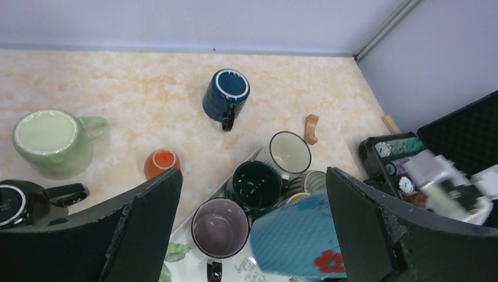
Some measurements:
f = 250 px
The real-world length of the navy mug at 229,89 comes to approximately 11.5 centimetres.
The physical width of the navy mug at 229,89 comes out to 8.1 centimetres.
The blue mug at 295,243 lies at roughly 22.7 centimetres from the camera.
